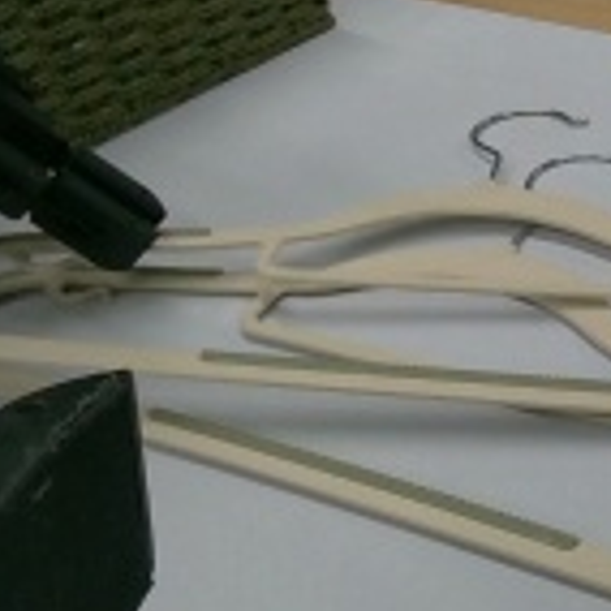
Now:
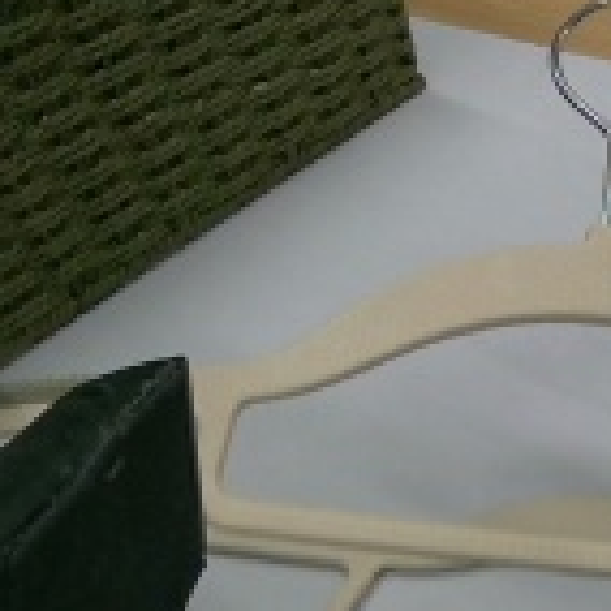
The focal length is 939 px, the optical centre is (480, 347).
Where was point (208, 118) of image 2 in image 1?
[161, 22]
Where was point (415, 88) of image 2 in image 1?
[326, 24]
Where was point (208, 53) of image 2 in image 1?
out of view
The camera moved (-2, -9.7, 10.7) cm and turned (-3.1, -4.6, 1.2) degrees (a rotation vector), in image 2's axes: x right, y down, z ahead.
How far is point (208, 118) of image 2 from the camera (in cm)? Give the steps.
Match in image 1: (161, 22)
Lens distortion: small
Without the rotation = (161, 22) rotated by (3.1, 4.6, -1.2) degrees = (230, -21)
Parallax in y = -21 - 118 = -139 px
Pixels from centre = -21 - 347 = -368 px
Depth = (focal length * move down - pixels from centre * move ahead) / parallax = (939 * (-9.7) - (-368) * 10.7) / (-139) = (-9108.3 - (-3937.6)) / (-139) = -5170.7 / (-139) = 37.2 cm
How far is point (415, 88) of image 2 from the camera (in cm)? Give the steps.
Match in image 1: (326, 24)
Lens distortion: small
Without the rotation = (326, 24) rotated by (3.1, 4.6, -1.2) degrees = (393, -28)
Parallax in y = -28 - 88 = -116 px
Pixels from centre = -28 - 347 = -375 px
Depth = (focal length * move down - pixels from centre * move ahead) / parallax = (939 * (-9.7) - (-375) * 10.7) / (-116) = (-9108.3 - (-4012.5)) / (-116) = -5095.8 / (-116) = 43.9 cm
